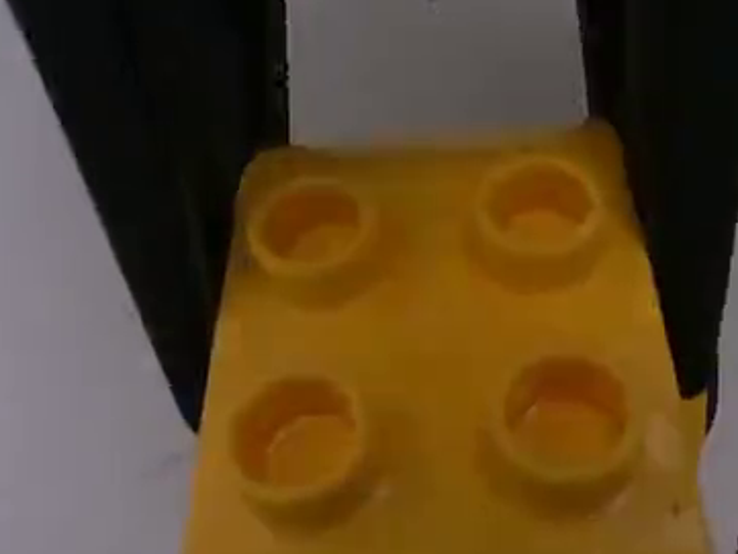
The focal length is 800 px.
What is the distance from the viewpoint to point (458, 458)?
0.06 m

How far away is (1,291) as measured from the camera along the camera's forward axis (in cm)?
14.0

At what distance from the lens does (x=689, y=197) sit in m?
0.06

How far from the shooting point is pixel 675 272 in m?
0.06

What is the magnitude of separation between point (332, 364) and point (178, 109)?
23mm

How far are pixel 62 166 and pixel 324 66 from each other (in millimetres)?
52

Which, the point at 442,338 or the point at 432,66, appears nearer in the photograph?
the point at 442,338

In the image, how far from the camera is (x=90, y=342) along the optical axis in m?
0.13

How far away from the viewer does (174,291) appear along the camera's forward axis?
7.2 cm

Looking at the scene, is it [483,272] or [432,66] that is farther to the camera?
[432,66]

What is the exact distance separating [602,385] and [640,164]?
18mm

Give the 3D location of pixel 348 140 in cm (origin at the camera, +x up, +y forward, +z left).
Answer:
(2.5, 14.9, 0.3)

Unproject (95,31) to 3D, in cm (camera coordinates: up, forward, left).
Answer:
(1.7, 6.0, 1.9)

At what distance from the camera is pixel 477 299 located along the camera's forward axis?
65 millimetres

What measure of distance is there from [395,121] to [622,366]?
3.93 inches

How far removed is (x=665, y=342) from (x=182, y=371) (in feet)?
0.14

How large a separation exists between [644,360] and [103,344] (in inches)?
3.76

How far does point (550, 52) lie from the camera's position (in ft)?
0.51

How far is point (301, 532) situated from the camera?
59 millimetres

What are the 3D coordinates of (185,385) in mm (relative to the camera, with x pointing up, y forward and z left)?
(-10, 78, 17)

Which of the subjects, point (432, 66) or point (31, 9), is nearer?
point (31, 9)
